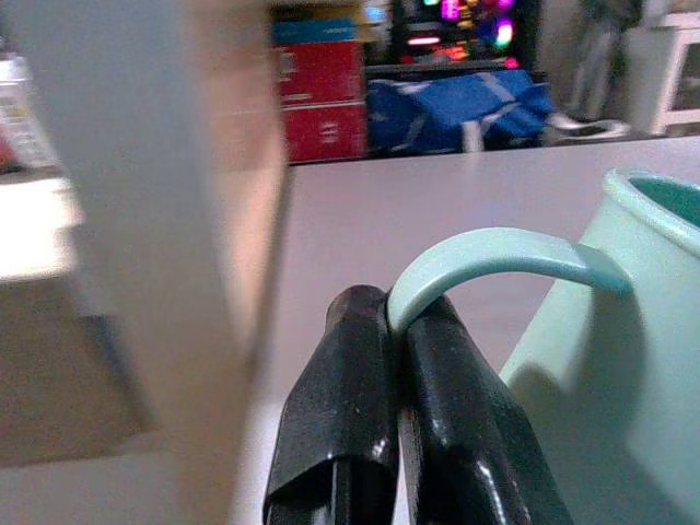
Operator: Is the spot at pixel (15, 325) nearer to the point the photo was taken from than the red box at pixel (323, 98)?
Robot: Yes.
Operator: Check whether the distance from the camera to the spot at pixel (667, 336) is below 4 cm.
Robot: No.
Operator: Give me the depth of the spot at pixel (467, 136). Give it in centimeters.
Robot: About 82.5 cm from the camera.
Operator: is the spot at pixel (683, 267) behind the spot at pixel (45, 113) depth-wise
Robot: No.
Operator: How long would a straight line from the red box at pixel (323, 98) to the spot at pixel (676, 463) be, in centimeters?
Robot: Just about 83.6 cm.
